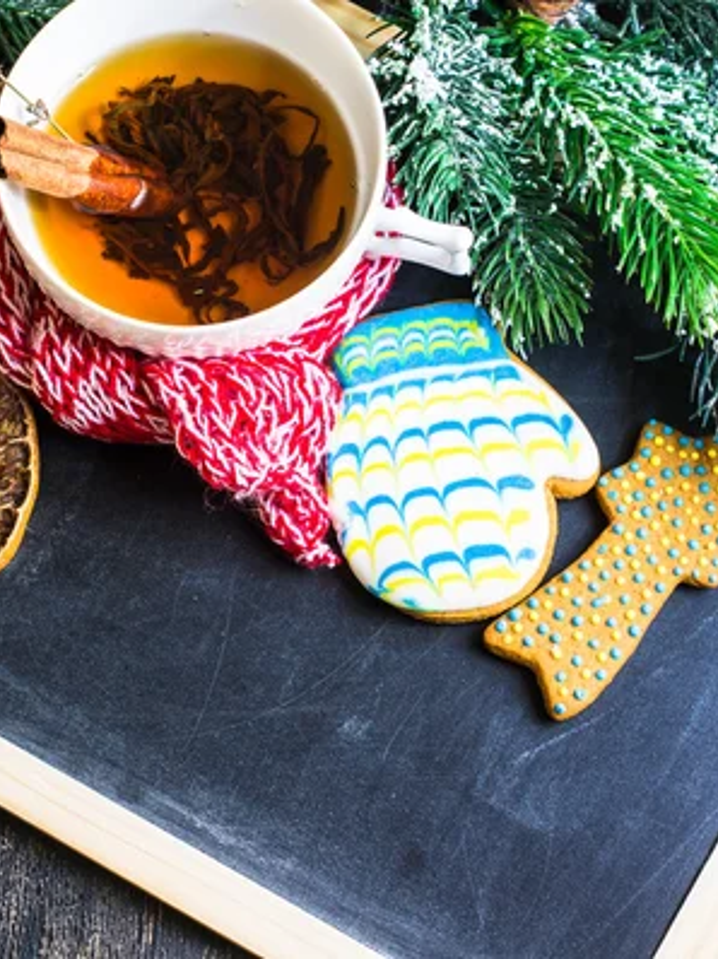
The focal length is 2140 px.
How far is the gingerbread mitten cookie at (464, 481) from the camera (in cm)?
55.2
